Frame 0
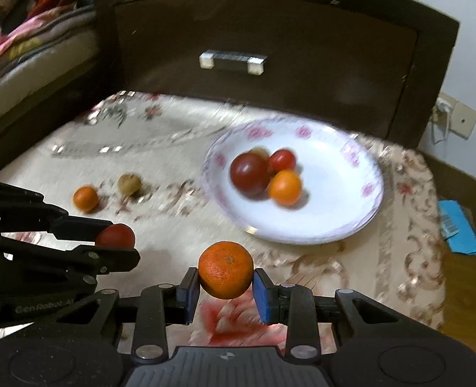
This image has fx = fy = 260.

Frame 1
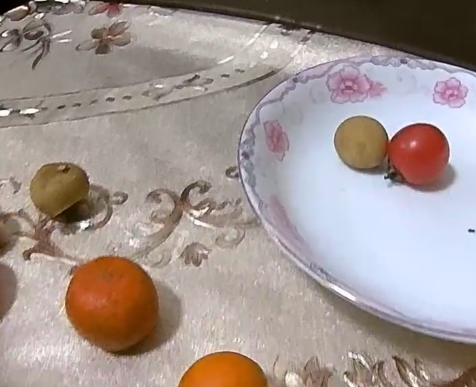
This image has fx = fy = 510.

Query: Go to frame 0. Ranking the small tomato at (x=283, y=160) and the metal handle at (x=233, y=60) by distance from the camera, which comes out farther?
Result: The metal handle is more distant.
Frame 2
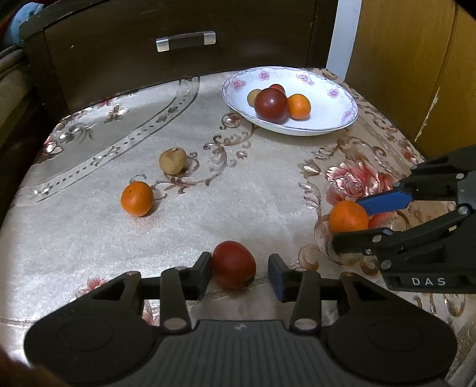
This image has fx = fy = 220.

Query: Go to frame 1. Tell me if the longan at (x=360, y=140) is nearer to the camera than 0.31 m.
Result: yep
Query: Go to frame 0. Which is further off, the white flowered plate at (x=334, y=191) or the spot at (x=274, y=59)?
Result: The farther one is the spot at (x=274, y=59).
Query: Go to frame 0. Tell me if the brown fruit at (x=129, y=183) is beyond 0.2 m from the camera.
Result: yep
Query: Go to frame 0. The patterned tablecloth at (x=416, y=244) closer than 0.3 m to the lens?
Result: yep
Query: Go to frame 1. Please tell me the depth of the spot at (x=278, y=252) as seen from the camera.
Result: Approximately 0.212 m.
